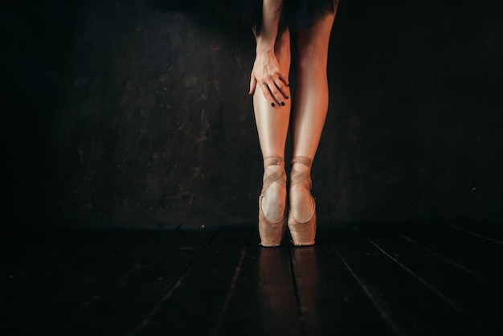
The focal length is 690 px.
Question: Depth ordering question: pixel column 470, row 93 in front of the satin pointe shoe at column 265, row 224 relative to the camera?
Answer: No.

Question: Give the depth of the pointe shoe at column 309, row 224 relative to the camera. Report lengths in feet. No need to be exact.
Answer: 7 ft.

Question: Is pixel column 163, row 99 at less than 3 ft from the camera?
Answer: No.

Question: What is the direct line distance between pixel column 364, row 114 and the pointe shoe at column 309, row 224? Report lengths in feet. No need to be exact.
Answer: 2 ft.

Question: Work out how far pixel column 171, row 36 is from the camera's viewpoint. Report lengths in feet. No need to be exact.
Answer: 8 ft.

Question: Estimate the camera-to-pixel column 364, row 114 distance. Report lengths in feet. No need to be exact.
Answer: 8 ft.

